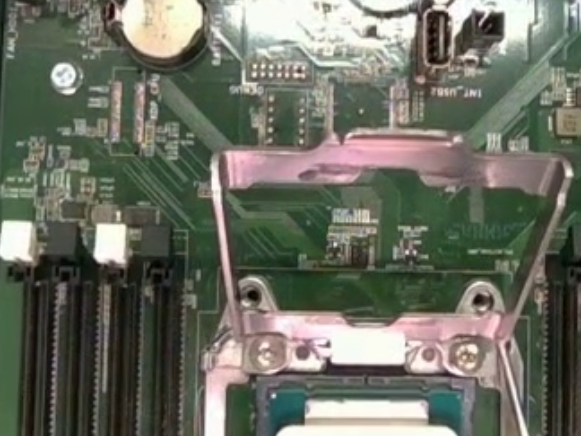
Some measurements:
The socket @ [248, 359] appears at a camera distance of 17cm.
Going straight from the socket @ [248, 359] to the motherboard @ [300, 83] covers 7cm.
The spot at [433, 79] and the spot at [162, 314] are 9cm apart.
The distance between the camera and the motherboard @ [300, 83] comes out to 17cm.
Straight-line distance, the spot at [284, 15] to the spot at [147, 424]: 10cm.
